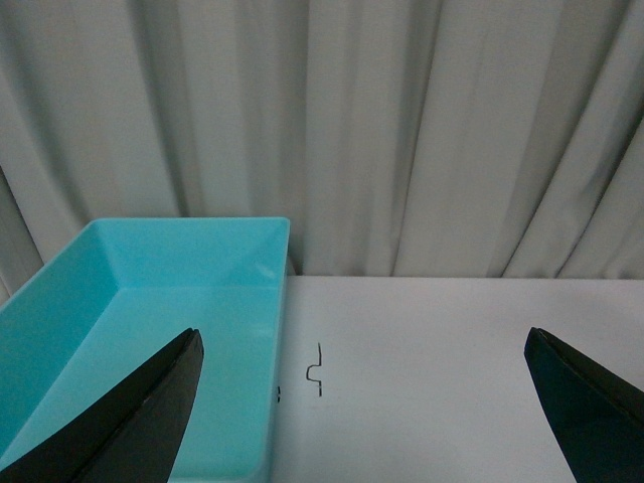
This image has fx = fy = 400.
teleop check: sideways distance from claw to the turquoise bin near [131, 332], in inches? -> Left 9.0 inches.
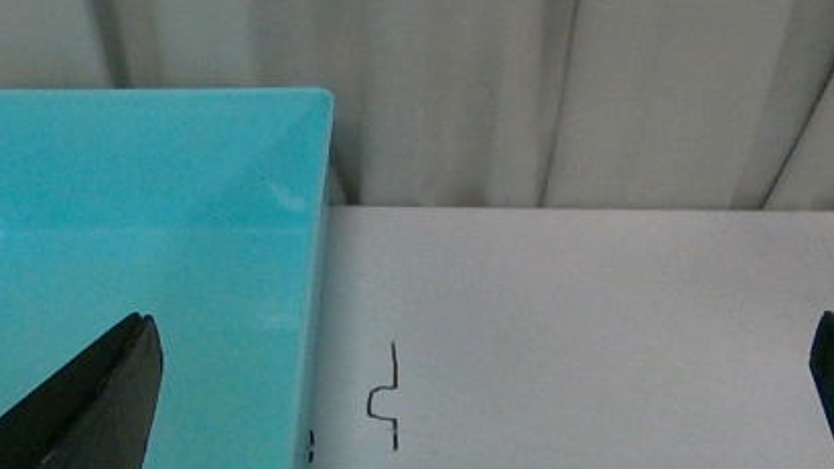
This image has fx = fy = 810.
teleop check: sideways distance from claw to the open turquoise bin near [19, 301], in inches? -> Left 9.2 inches.
